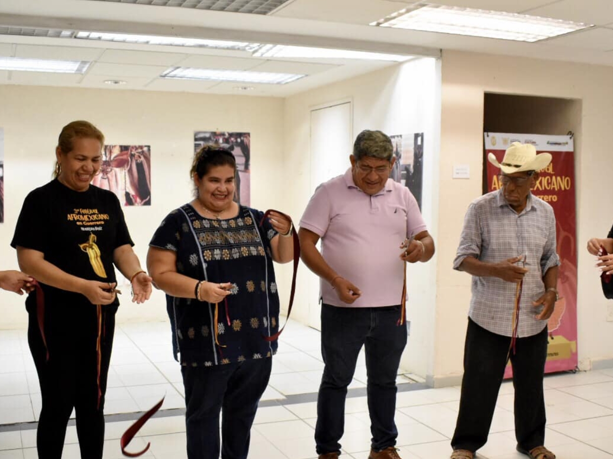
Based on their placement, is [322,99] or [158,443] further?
[322,99]

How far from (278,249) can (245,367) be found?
54 centimetres

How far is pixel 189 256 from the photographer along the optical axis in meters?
3.05

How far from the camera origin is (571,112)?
20.0 feet

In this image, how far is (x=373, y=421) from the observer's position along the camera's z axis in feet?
12.2

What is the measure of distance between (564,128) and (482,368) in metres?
3.10

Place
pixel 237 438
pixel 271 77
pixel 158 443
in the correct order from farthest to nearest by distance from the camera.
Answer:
1. pixel 271 77
2. pixel 158 443
3. pixel 237 438

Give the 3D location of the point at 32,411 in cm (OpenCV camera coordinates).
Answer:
(-181, 121, 471)

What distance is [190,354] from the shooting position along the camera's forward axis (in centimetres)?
308

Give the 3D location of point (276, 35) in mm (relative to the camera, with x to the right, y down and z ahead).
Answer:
(-205, -1326, 4969)

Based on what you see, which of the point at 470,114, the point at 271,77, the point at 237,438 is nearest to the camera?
the point at 237,438

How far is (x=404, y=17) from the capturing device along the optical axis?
4.52 meters

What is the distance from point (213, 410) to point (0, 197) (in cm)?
532

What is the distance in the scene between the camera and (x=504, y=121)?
22.6 feet

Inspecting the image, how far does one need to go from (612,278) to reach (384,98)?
3.06m

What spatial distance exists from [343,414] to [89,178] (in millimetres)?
1658

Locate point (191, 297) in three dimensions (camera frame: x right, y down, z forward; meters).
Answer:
(-0.47, 0.28, 2.94)

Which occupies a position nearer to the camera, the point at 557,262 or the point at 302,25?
the point at 557,262

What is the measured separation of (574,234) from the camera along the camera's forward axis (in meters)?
6.03

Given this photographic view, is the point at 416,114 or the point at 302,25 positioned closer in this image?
the point at 302,25

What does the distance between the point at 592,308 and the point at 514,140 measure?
5.32ft

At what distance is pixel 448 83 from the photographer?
18.0ft

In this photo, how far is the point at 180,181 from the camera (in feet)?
27.0
